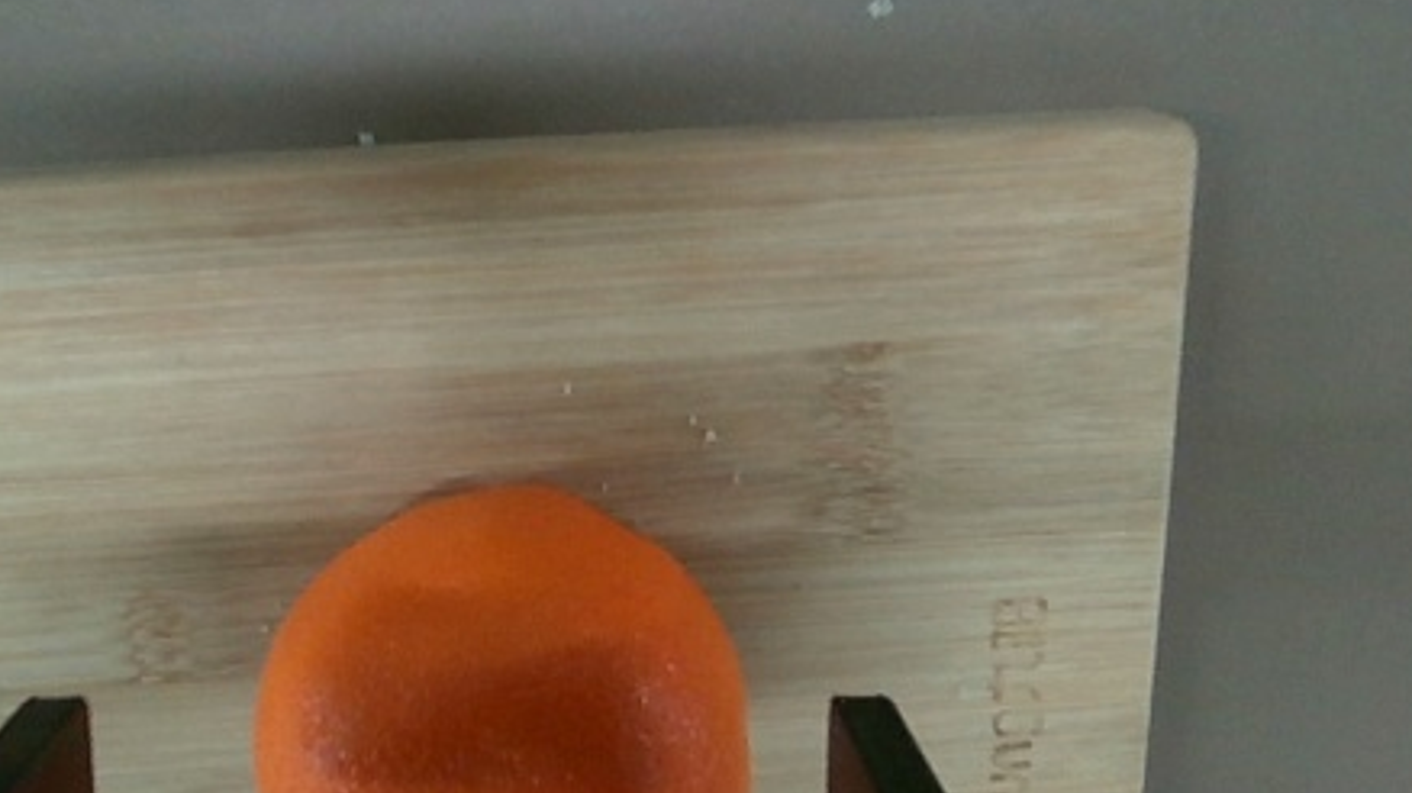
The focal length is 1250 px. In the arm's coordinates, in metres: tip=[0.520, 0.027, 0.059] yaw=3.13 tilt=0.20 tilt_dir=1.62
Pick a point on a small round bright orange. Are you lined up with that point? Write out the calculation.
Small round bright orange: at (504, 746)
Spot straight below the gripper: (464, 712)
Offset right in the picture ~ 0.005 m
Offset up in the picture ~ -0.004 m
Picture right, in the arm's axes = (cos(yaw), sin(yaw)) = (cos(3.13), sin(3.13)) = (-1.000, 0.012)
Picture up, in the arm's axes = (-sin(yaw), cos(yaw)) = (-0.012, -1.000)
Move = offset right * picture right + offset up * picture up = 0.005 * (-1.000, 0.012) + (-0.004) * (-0.012, -1.000) = (-0.005, 0.004) m
New position = tip + move = (0.520, 0.027) + (-0.005, 0.004) = (0.515, 0.031) m
Distance to move = sqrt((-0.005)**2 + 0.004**2) = 0.006 m
Lined up (within 0.02 m)? 0.006 < 0.02, so yes
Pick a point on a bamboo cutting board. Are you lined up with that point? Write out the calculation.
Bamboo cutting board: at (920, 340)
Spot straight below the gripper: (464, 712)
Offset right in the picture ~ 0.075 m
Offset up in the picture ~ 0.032 m
Picture right, in the arm's axes = (cos(yaw), sin(yaw)) = (cos(3.13), sin(3.13)) = (-1.000, 0.012)
Picture up, in the arm's axes = (-sin(yaw), cos(yaw)) = (-0.012, -1.000)
Move = offset right * picture right + offset up * picture up = 0.075 * (-1.000, 0.012) + 0.032 * (-0.012, -1.000) = (-0.075, -0.031) m
New position = tip + move = (0.520, 0.027) + (-0.075, -0.031) = (0.445, -0.004) m
Distance to move = sqrt((-0.075)**2 + (-0.031)**2) = 0.081 m
Lined up (within 0.02 m)? 0.081 >= 0.02, so no
